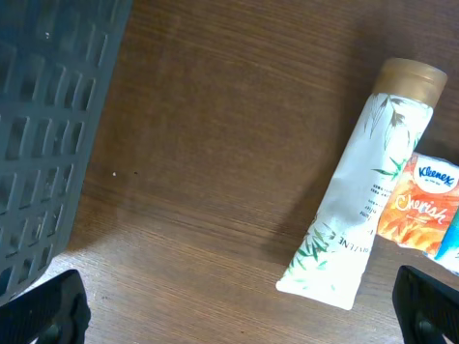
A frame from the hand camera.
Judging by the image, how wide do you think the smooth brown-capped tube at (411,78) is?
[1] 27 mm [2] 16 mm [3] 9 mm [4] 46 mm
[1]
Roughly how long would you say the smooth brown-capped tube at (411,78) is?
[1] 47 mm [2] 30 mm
[1]
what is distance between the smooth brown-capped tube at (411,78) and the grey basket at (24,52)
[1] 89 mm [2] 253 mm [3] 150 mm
[2]
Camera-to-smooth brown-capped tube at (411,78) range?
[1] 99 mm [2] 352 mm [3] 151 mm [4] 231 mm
[4]
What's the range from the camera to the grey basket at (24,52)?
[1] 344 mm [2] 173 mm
[2]
